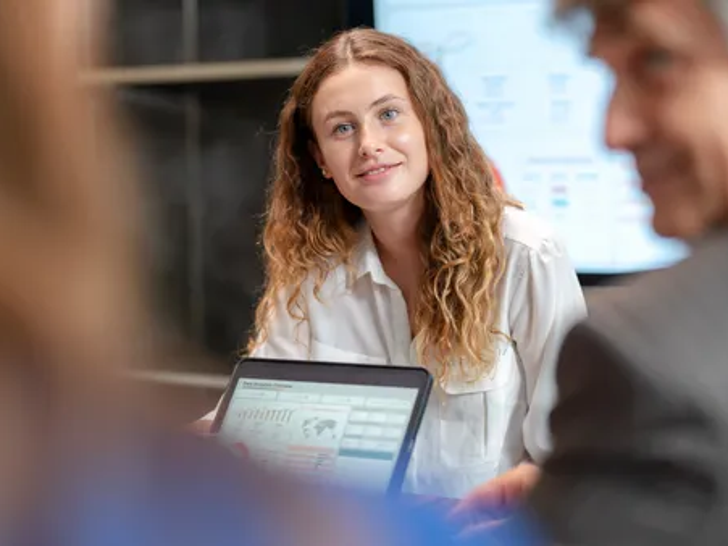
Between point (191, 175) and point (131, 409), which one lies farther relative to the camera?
point (191, 175)

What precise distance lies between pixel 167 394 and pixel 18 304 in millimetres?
57

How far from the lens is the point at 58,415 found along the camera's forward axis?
1.04 ft

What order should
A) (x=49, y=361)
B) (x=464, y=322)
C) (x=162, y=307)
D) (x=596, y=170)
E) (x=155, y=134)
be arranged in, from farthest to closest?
(x=155, y=134) → (x=596, y=170) → (x=464, y=322) → (x=162, y=307) → (x=49, y=361)

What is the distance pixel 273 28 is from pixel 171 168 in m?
0.49

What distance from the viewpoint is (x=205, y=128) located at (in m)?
2.78

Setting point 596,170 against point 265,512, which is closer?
point 265,512

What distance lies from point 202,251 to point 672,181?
7.67 feet

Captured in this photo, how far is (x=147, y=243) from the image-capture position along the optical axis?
0.38 m

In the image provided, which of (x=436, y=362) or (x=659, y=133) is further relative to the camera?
(x=436, y=362)

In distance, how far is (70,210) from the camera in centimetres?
32

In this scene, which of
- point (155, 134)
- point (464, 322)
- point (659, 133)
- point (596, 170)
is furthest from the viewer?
point (155, 134)

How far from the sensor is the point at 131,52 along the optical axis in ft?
9.10

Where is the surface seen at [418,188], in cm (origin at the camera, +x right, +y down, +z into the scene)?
(9, -13, 161)

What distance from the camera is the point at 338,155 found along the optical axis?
5.20 ft

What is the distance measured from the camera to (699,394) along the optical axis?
1.51 ft

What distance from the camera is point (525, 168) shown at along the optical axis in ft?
7.23

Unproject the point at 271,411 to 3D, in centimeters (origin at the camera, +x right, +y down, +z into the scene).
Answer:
(-10, 16, 117)

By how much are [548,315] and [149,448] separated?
123 cm

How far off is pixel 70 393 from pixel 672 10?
369 millimetres

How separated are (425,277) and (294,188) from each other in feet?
0.93

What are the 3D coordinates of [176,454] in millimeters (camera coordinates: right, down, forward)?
(-59, 58, 326)

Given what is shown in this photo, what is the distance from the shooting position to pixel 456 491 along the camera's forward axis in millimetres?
1370
